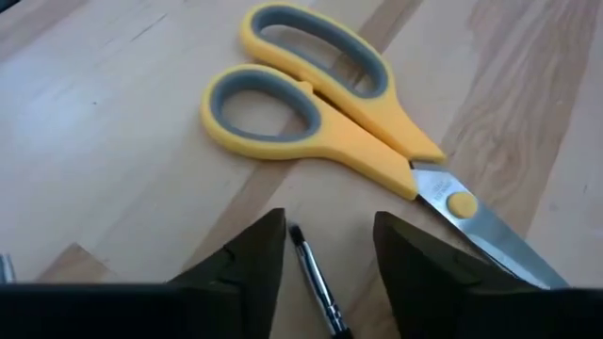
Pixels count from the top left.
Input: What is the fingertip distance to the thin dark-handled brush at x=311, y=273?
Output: Distance is 0.020 m.
